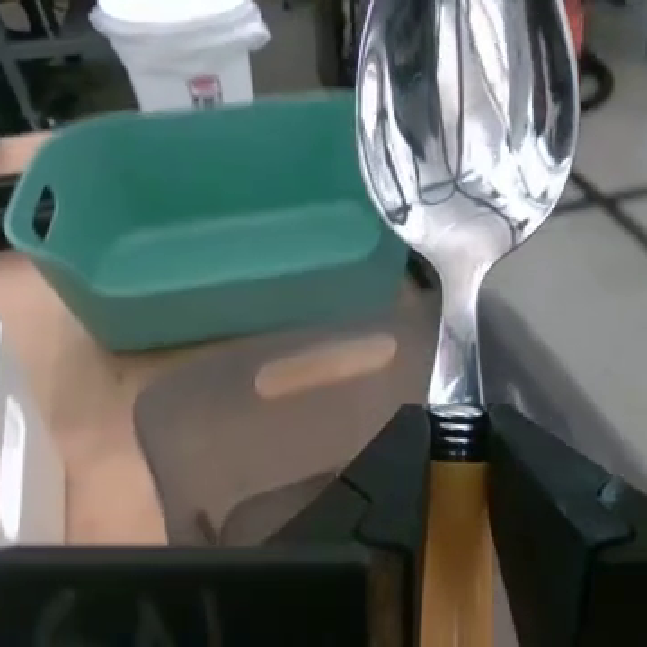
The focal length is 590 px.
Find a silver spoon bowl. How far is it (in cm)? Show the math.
Position in the image: (468, 69)
Edge pixels: (376, 204), (554, 204)
Apparent size = 554 - 376 = 178 px
Real size: about 3.4 cm
Distance from the camera = focal length * real size / apparent size = 590 * 3.4 / 178 = 11.3 cm
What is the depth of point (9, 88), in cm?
208.8
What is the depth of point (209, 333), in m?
0.305
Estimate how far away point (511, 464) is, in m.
0.083
